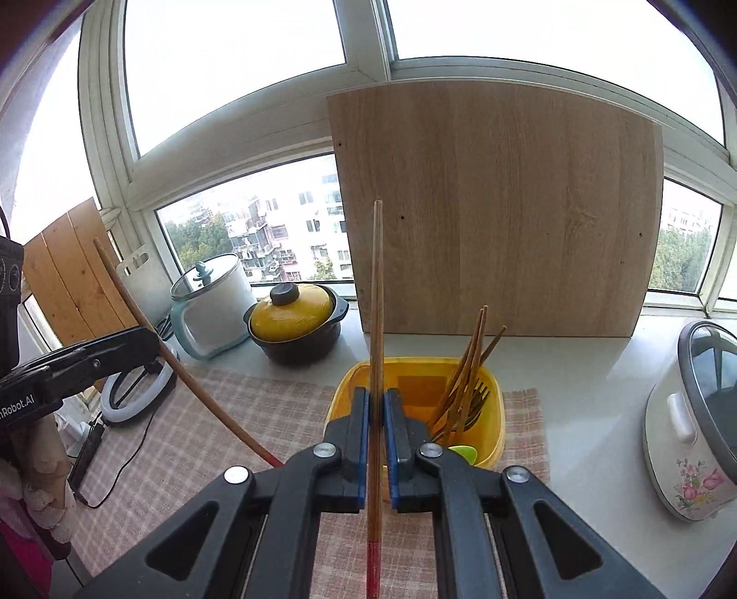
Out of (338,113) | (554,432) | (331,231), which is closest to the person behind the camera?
(554,432)

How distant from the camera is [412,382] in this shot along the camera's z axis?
11.11 inches

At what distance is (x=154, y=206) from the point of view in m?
0.547

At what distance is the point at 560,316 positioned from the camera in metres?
0.412

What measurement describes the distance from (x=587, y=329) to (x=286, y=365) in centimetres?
55.7

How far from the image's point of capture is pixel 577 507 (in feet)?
0.693

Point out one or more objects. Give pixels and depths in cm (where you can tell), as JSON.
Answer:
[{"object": "chopstick", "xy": [377, 300]}, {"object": "yellow bin", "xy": [495, 406], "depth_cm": 21.4}]

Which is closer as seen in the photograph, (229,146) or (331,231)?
(229,146)

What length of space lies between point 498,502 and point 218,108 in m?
0.638

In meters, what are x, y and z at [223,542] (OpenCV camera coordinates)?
(-0.033, 0.050, 0.042)

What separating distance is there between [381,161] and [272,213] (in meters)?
0.317

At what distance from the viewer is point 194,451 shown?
0.357m

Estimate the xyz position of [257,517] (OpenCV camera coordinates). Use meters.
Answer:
(-0.033, 0.057, 0.063)

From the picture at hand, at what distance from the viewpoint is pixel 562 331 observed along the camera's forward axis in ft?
1.394

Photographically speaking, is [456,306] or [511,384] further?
[456,306]

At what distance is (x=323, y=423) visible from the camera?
0.382 metres

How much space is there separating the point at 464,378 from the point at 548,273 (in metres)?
0.274

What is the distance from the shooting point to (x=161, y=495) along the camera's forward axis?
0.288 metres
